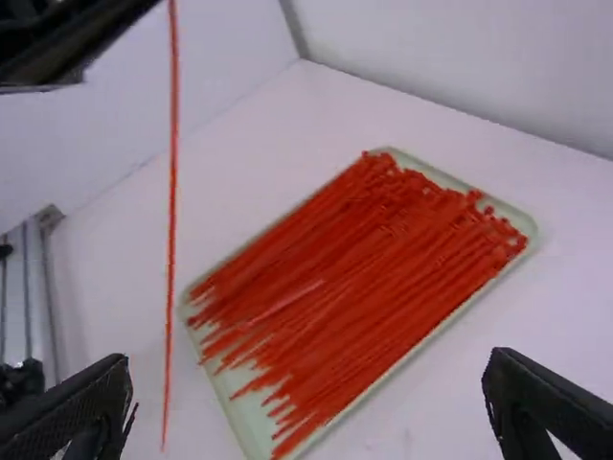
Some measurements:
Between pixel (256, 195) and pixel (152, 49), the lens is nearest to pixel (256, 195).
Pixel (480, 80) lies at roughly 20.9 inches from the camera.
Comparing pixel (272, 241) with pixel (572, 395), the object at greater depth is pixel (272, 241).
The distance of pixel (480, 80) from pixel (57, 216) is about 31.6 inches.
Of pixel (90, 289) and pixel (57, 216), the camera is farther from pixel (57, 216).
